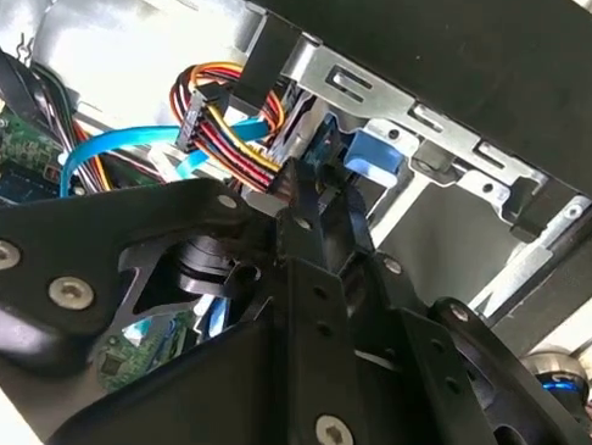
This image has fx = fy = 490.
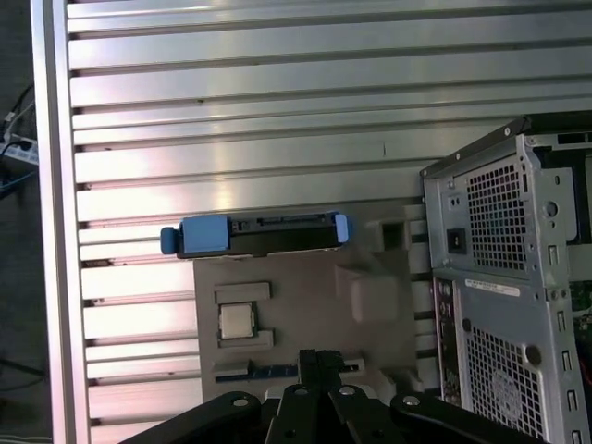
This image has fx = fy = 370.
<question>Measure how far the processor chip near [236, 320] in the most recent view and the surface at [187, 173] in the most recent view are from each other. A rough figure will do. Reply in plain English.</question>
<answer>Straight-line distance, the processor chip near [236, 320] in the most recent view to the surface at [187, 173] in the most recent view: 158 millimeters.</answer>
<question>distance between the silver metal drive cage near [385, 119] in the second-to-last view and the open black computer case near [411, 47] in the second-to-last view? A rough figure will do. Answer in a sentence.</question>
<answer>A straight line from the silver metal drive cage near [385, 119] in the second-to-last view to the open black computer case near [411, 47] in the second-to-last view would be 28 millimeters long.</answer>
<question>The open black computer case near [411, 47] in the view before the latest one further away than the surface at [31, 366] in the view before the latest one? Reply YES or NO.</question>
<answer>YES</answer>
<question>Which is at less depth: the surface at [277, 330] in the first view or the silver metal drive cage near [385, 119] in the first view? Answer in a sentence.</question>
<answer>Between the surface at [277, 330] in the first view and the silver metal drive cage near [385, 119] in the first view, the one more in the foreground is the surface at [277, 330] in the first view.</answer>
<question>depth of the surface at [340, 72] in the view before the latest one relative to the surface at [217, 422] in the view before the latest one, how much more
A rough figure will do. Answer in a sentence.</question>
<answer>The front-to-back separation from the surface at [217, 422] in the view before the latest one back to the surface at [340, 72] in the view before the latest one is 59 millimeters.</answer>
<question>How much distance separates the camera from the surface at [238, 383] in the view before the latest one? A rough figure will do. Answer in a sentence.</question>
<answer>The distance from the camera to the surface at [238, 383] in the view before the latest one comes out to 73 millimeters.</answer>
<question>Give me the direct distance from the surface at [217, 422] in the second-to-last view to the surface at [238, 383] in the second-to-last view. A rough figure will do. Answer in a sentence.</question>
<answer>The surface at [217, 422] in the second-to-last view and the surface at [238, 383] in the second-to-last view are 8 millimeters apart.</answer>
